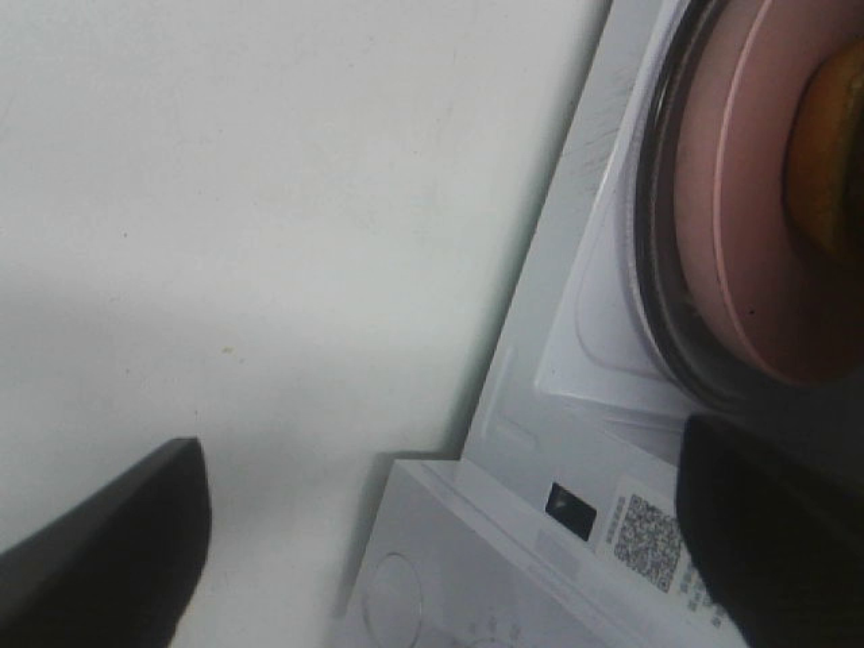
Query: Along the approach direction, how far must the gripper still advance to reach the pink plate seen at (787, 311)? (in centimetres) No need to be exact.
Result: 19 centimetres.
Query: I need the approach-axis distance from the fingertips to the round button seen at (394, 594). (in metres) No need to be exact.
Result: 0.11 metres.
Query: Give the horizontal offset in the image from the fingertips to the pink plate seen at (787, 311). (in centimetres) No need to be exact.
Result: Right 17 centimetres.
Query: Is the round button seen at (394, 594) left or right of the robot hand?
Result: Left.
